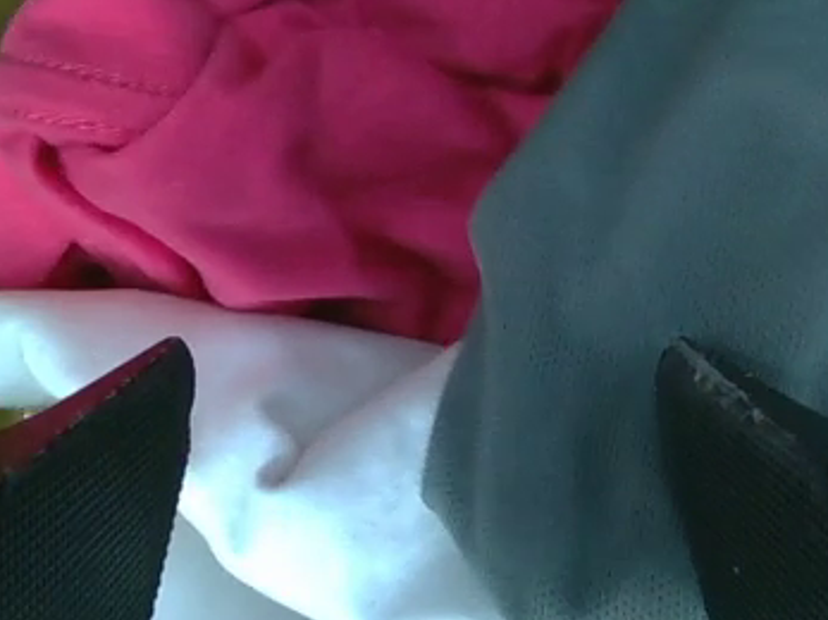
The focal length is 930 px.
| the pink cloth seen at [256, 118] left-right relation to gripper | left |
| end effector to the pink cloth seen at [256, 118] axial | 38 mm |
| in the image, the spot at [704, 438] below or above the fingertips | below |
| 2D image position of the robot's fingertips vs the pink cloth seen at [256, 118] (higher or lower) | lower |
